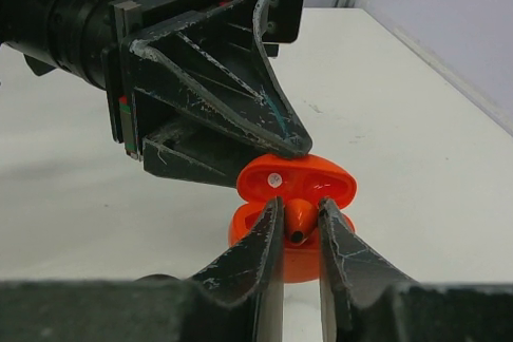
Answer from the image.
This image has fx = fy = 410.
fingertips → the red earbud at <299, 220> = 0.3 in
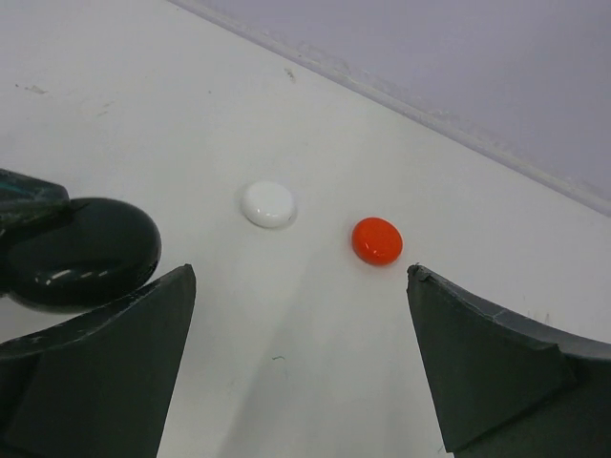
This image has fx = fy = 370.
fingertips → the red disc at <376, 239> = 8.1 in
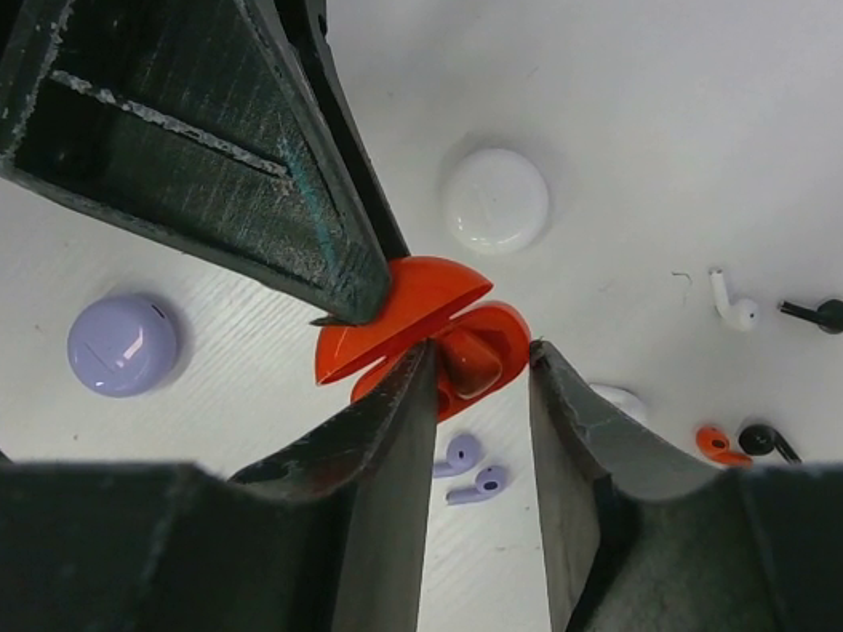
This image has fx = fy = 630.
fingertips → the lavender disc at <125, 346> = 8.8 in
